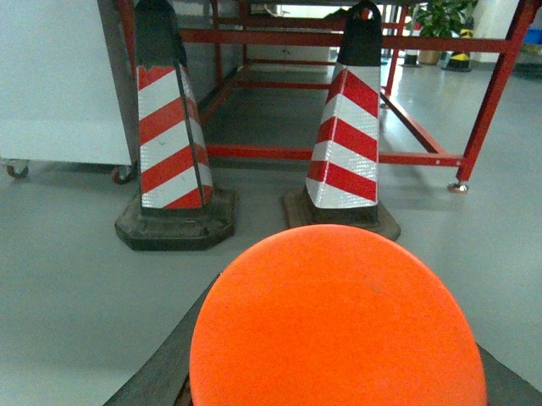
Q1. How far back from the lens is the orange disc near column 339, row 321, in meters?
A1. Depth: 0.067m.

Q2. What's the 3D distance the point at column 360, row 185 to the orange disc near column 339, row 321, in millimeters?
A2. 1006mm

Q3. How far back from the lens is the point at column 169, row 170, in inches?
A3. I'd estimate 38.4in.

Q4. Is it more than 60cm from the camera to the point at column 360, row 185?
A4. Yes.

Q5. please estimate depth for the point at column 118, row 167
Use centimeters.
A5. Close to 137.0cm.

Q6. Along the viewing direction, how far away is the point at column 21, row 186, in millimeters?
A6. Estimated at 1356mm.

